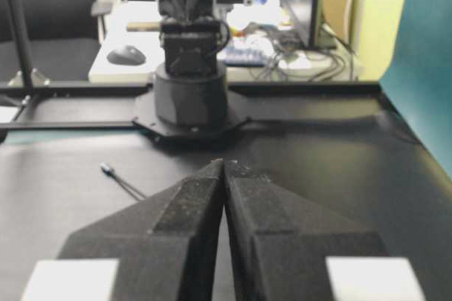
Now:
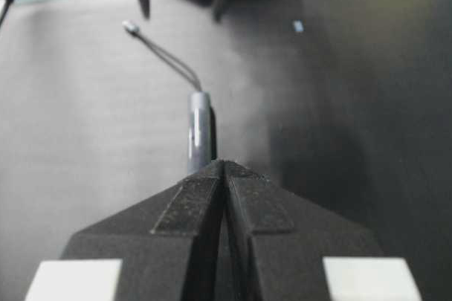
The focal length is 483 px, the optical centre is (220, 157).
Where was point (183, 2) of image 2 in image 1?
[154, 152]
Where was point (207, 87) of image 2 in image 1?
hidden
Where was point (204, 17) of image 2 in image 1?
[171, 164]
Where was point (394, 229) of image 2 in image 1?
out of view
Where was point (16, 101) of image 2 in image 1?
out of view
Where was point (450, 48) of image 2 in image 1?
[374, 200]
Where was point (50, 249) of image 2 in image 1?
out of view
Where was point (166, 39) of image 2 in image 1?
[136, 179]
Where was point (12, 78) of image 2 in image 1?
out of view
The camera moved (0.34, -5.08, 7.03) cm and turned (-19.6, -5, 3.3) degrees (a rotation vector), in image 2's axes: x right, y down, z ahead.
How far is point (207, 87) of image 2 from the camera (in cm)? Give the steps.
In image 1: hidden, so can't triangulate
Depth: about 52.5 cm
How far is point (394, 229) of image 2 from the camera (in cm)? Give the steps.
In image 1: out of view, so can't triangulate
Depth: about 39.4 cm
